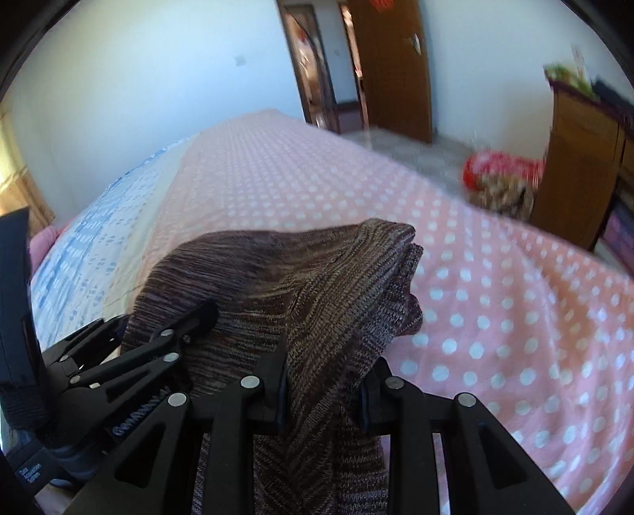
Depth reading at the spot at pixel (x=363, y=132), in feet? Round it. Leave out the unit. 8
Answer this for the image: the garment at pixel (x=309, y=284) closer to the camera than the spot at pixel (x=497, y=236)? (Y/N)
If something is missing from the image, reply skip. Y
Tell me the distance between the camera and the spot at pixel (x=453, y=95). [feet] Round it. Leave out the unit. 4
